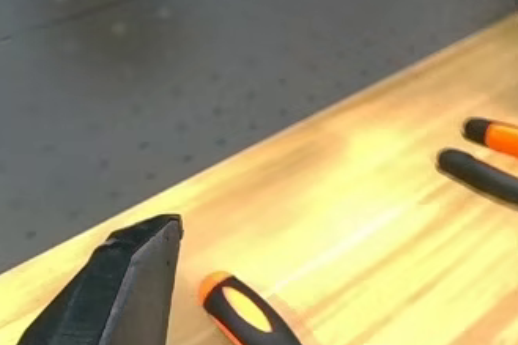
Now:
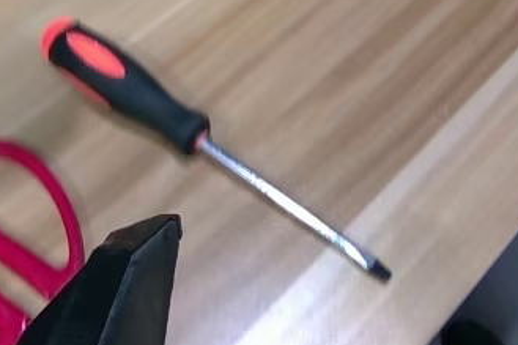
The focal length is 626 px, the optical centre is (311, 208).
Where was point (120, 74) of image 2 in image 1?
[266, 330]
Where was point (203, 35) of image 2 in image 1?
[337, 291]
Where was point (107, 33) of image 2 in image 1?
[252, 284]
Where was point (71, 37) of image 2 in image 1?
[226, 290]
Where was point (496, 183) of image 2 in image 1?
out of view
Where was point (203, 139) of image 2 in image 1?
out of view
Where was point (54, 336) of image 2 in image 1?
on the gripper
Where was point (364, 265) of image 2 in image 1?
out of view
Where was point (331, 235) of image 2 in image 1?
out of view
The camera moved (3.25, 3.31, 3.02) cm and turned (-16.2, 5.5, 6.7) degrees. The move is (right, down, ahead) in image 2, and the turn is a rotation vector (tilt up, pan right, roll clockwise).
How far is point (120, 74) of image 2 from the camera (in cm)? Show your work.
In image 1: (266, 330)
Lens distortion: small
Corrected for the turn = (266, 330) rotated by (16.2, -5.5, -6.7) degrees = (210, 160)
Disparity in x = 210 − 120 = 90 px
Pixels from centre = 210 − 311 = -101 px
Depth = (focal length × move right − pixels from centre × move ahead) ÷ disparity = (626 × 3.25 − (-101) × 3.02) ÷ 90 = (2034.5 − (-305.02)) ÷ 90 = 2339.52 ÷ 90 = 26.0 cm
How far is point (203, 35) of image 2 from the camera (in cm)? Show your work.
In image 1: (337, 291)
Lens distortion: small
Corrected for the turn = (337, 291) rotated by (16.2, -5.5, -6.7) degrees = (276, 113)
Disparity in y = 113 − 35 = 78 px
Pixels from centre = 113 − 208 = -95 px
Depth = (focal length × move down − pixels from centre × move ahead) ÷ disparity = (626 × 3.31 − (-95) × 3.02) ÷ 78 = (2072.06 − (-286.9)) ÷ 78 = 2358.96 ÷ 78 = 30.2 cm
